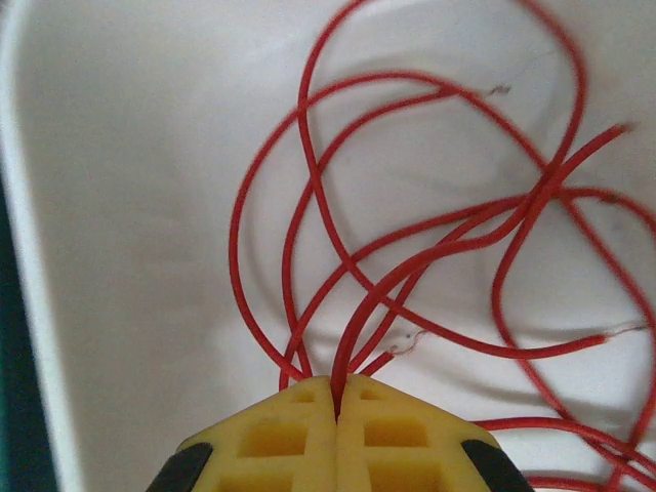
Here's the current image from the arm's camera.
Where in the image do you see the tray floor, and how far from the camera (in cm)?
<123, 205>, 11.6 centimeters
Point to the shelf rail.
not in the image
